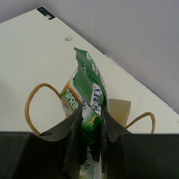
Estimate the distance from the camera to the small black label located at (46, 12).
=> 27.4 inches
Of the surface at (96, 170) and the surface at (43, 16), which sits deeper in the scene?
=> The surface at (43, 16)
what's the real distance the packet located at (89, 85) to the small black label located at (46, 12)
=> 27.5 inches
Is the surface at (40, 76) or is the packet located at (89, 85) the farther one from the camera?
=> The surface at (40, 76)
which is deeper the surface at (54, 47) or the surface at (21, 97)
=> The surface at (54, 47)
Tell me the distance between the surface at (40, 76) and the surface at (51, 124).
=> 7.1 inches
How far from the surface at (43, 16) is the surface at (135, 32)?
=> 18.6 inches
